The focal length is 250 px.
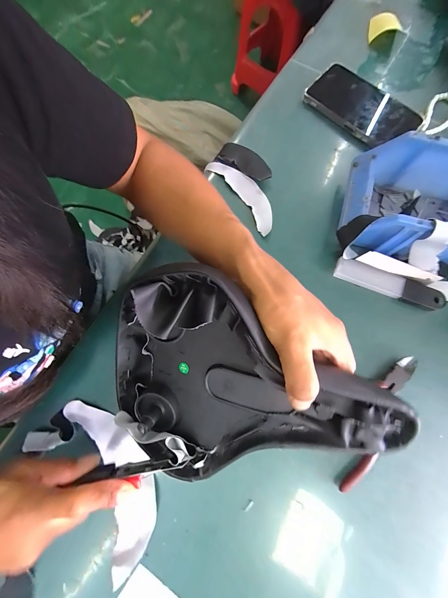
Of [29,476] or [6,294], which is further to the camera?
[29,476]

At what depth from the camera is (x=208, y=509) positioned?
0.255m

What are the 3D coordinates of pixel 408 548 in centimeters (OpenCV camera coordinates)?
(18.2, 24.6, 24.7)

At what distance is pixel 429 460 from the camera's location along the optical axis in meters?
0.265

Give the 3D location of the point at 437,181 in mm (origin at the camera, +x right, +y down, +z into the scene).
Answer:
(273, -150, 320)

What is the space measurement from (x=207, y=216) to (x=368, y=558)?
0.360 meters

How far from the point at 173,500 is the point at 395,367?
276 mm

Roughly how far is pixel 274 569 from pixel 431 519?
16.7 centimetres

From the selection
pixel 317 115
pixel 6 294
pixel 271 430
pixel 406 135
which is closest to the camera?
pixel 6 294

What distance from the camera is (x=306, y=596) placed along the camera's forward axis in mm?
233

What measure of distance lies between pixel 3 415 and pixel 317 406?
0.235 m

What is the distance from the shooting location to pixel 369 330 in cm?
29.3

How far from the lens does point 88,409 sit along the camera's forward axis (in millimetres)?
269

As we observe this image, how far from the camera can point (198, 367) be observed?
8.53 inches

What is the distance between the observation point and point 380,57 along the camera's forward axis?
16.59 inches

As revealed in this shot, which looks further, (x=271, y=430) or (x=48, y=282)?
(x=271, y=430)

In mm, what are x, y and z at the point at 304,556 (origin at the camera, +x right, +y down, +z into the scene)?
(78, 249, 242)

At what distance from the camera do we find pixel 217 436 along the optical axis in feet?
0.702

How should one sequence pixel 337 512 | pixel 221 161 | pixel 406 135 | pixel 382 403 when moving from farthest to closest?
pixel 221 161 > pixel 406 135 > pixel 337 512 > pixel 382 403

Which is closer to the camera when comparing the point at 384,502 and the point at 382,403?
the point at 382,403

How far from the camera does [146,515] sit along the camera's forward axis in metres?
0.247

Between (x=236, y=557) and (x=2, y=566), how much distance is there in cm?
19.1

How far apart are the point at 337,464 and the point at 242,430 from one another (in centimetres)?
13.6
